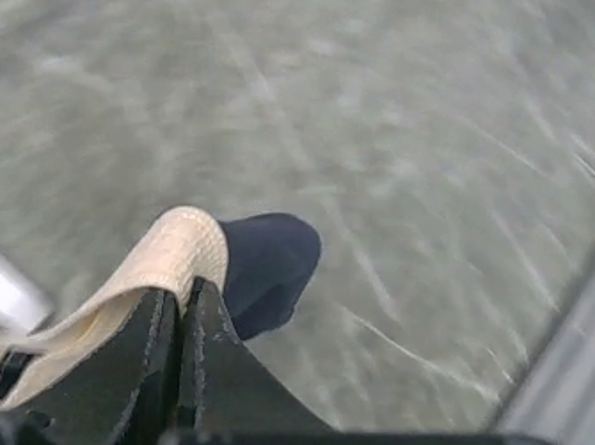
nearest to cam (the spot at pixel x=503, y=93|the spot at pixel x=68, y=64): The spot at pixel x=68, y=64.
camera range to the spot at pixel x=398, y=233: 58.5 cm.
camera-to-spot at pixel x=555, y=233 distance: 61.9 cm.
camera depth of the spot at pixel x=0, y=96: 53.9 cm.
range the spot at pixel x=0, y=96 to the spot at pixel x=555, y=233: 47.8 cm.
estimated depth of the spot at pixel x=277, y=46: 61.1 cm.
